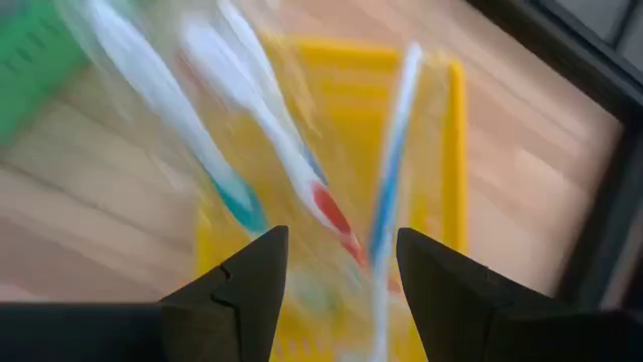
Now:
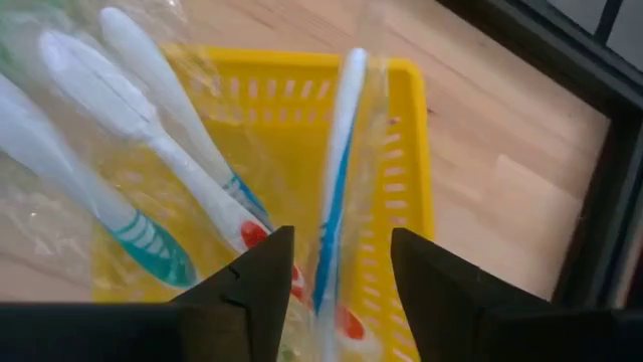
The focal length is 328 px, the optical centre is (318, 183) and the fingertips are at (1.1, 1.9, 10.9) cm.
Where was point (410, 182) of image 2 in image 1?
[448, 169]
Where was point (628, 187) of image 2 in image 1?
[629, 186]
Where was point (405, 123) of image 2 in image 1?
[448, 116]
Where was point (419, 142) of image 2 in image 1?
[459, 136]
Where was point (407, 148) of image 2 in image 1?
[448, 140]
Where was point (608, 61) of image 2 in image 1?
[624, 69]
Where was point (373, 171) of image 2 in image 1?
[418, 158]
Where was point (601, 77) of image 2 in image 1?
[616, 83]
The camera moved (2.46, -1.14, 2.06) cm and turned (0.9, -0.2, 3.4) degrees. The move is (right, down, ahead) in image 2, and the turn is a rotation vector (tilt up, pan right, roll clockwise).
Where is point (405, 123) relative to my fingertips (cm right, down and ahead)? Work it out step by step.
Same point in image 1: (448, 116)
Lens distortion: small
Corrected for the turn = (448, 116) rotated by (-0.9, 0.2, -3.4) degrees = (445, 114)
Parallax in x = 445 - 405 = 40 px
Pixels from centre = 445 - 318 = 127 px
Depth = (focal length * move right - pixels from centre * move ahead) / parallax = (328 * 2.46 - 127 * 2.06) / 40 = (806.88 - 261.62) / 40 = 545.26 / 40 = 13.6 cm
Right of the camera = (x - centre x) * depth / focal length = (405 - 318) * 13.6 / 328 = 3.6 cm
Down from the camera = (y - centre y) * depth / focal length = (123 - 183) * 13.6 / 328 = -2.5 cm
Offset = (right, down, depth) - fingertips = (3.6, -2.5, 13.6) - (1.1, 1.9, 10.9) = (2.5, -4.4, 2.7) cm
Between the fingers? no
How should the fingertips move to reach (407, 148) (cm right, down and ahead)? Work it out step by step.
Same point in image 1: (448, 140)
Lens distortion: small
Corrected for the turn = (448, 140) rotated by (-0.9, 0.2, -3.4) degrees = (446, 138)
Parallax in x = 446 - 407 = 39 px
Pixels from centre = 446 - 318 = 128 px
Depth = (focal length * move right - pixels from centre * move ahead) / parallax = (328 * 2.46 - 128 * 2.06) / 39 = (806.88 - 263.68) / 39 = 543.2 / 39 = 13.9 cm
Right of the camera = (x - centre x) * depth / focal length = (407 - 318) * 13.9 / 328 = 3.8 cm
Down from the camera = (y - centre y) * depth / focal length = (148 - 183) * 13.9 / 328 = -1.5 cm
Offset = (right, down, depth) - fingertips = (3.8, -1.5, 13.9) - (1.1, 1.9, 10.9) = (2.7, -3.4, 3.0) cm
Between the fingers? no
